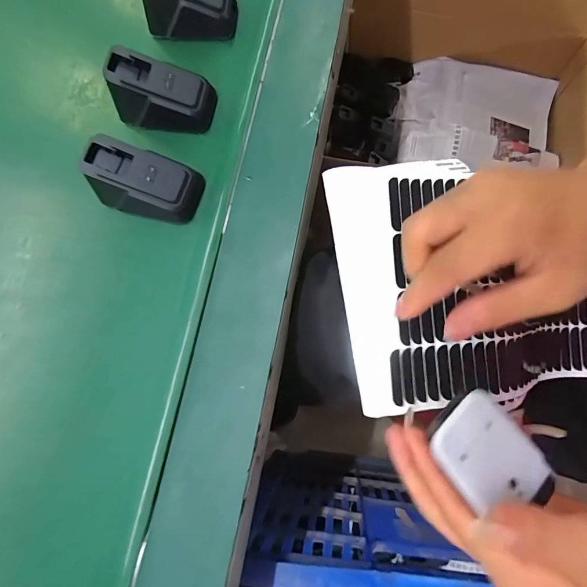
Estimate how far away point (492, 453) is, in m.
0.17
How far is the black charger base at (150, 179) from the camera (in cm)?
24.3
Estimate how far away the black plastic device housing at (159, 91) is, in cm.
25.7
